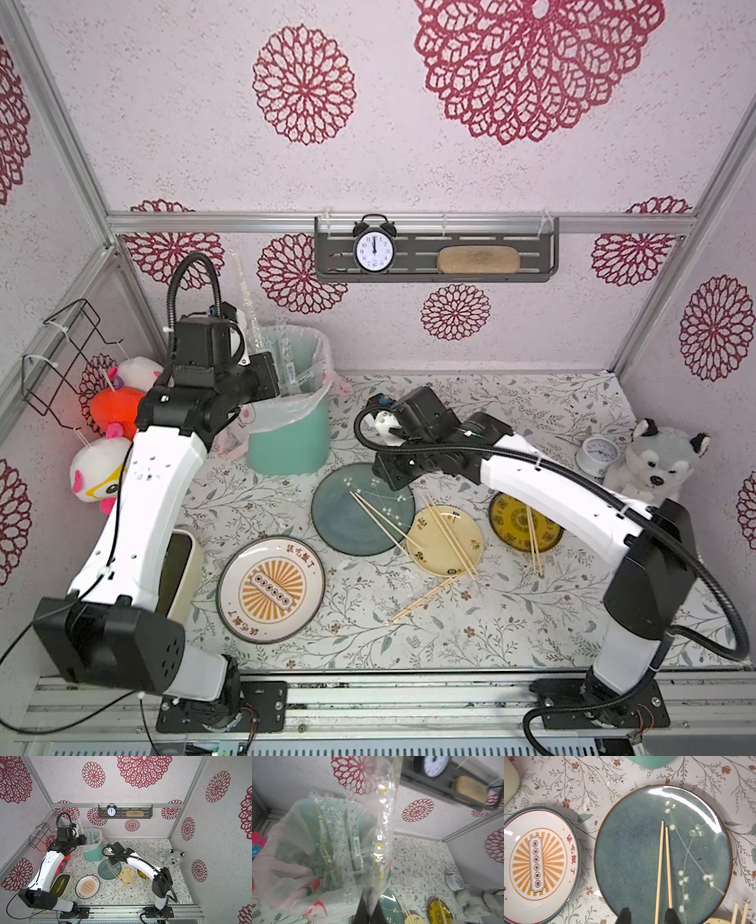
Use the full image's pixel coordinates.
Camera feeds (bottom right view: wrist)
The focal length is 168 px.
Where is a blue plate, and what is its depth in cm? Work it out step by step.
Pixel: (625, 858)
Endpoints: (594, 866), (731, 851)
Apparent size = √((731 - 594)² + (866 - 851)²) = 138 px
Real size ≈ 21.4 cm
Depth = focal length · real size / apparent size = 168 · 21.4 / 138 = 26.1 cm
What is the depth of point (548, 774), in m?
0.357
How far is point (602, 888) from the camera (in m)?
0.269
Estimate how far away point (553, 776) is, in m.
0.353
